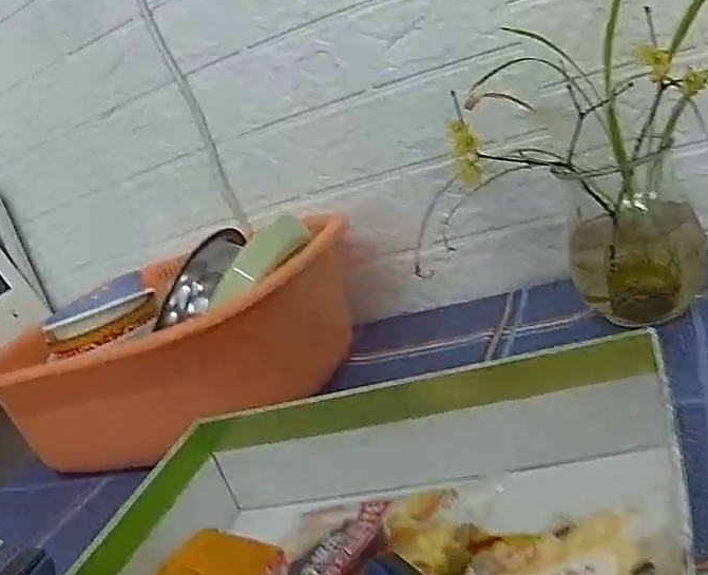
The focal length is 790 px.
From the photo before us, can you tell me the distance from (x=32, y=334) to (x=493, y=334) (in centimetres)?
42.2

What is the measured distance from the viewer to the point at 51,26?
2.436 ft

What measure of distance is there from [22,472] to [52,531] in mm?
166

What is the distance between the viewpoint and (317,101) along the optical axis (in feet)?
2.266

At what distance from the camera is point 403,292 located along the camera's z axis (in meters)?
0.733

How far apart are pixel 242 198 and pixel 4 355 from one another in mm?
270

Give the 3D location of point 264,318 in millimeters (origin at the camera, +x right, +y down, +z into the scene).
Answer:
(-62, 21, 539)

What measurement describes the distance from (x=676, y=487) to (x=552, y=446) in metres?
0.156

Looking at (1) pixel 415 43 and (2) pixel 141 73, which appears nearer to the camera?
(1) pixel 415 43

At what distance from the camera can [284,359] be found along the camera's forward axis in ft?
1.841

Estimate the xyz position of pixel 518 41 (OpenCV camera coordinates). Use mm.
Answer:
(138, -199, 611)

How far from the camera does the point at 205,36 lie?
0.697m

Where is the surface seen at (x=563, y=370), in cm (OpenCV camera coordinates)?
(10.7, 4.0, 38.7)

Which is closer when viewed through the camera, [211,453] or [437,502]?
[437,502]

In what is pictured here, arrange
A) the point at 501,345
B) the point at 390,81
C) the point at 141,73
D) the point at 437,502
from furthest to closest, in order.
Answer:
1. the point at 141,73
2. the point at 390,81
3. the point at 501,345
4. the point at 437,502

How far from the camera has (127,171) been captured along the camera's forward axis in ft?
2.568

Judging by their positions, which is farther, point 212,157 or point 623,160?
point 212,157

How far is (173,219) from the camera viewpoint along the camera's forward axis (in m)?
0.787

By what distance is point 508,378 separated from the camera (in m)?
0.397

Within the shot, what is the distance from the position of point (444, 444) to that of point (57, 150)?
577 mm

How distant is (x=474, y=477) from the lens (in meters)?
0.420

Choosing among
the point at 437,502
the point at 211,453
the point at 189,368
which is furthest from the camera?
the point at 189,368

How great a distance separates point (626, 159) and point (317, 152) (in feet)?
0.989
